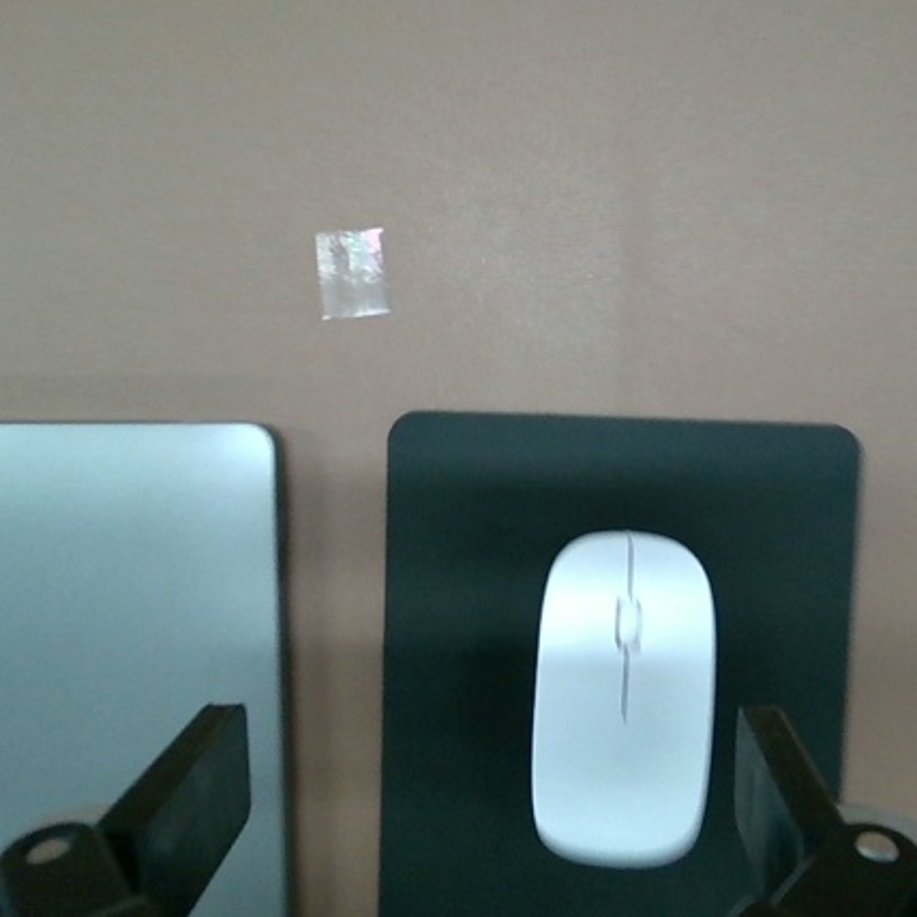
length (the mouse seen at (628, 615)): 11.6 centimetres
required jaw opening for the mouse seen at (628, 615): 5.8 centimetres
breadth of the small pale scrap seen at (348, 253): 2.1 centimetres
